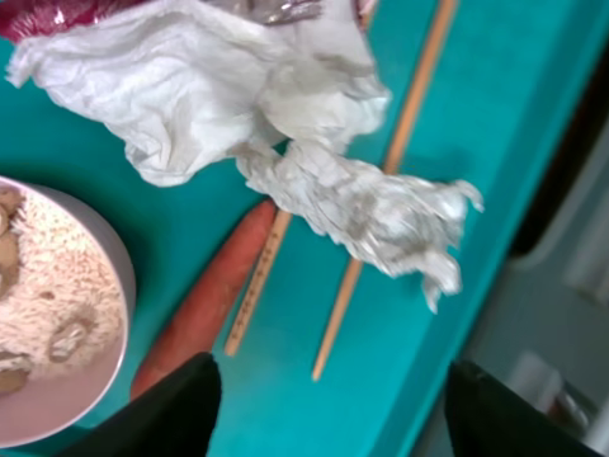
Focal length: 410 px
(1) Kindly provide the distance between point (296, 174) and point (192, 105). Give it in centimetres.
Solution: approx 4.8 cm
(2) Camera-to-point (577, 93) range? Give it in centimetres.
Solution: Estimated at 20.3 cm.
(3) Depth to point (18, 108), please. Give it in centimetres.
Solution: 20.3 cm.
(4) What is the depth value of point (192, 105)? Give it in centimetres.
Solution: Close to 16.2 cm.
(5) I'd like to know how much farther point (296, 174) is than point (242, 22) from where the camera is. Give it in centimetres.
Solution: About 3.5 cm further away.
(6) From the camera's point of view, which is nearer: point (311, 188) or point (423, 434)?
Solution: Point (311, 188) is closer.
